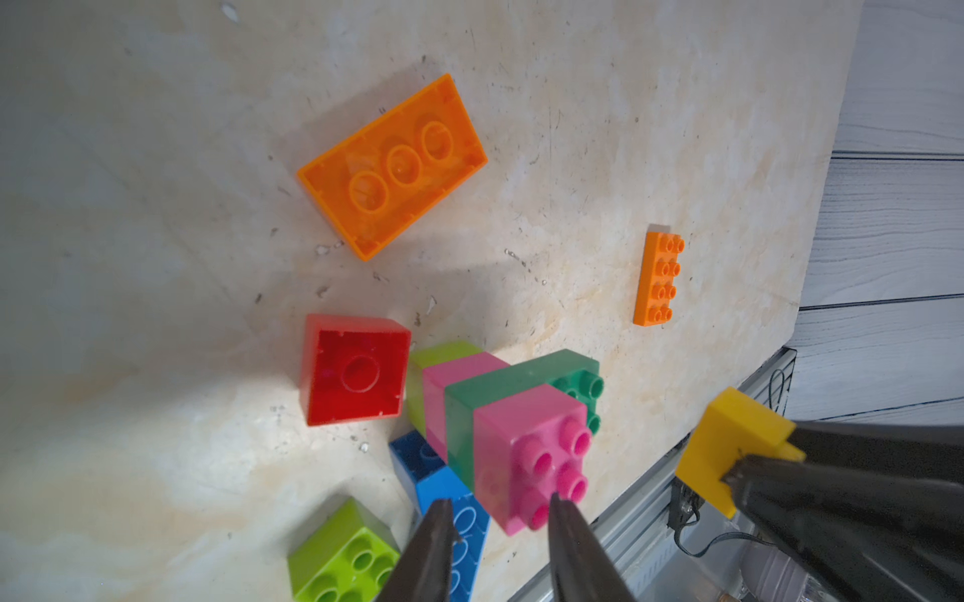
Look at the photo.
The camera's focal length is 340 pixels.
Pointing the fingers straight at the pink square brick at (533, 437) calls for a shift of 1.1 cm to the right and 2.0 cm up.
Along the tool axis, the pink square brick at (533, 437) sits beyond the tool tip by 0.6 cm.
The lateral and vertical move bringing the gripper in line with the orange brick at (396, 168) is 3.4 cm to the left and 7.9 cm up.
Ignoring sideways offset, the orange brick at (396, 168) is ahead of the fingertips along the approach axis by 6.7 cm.
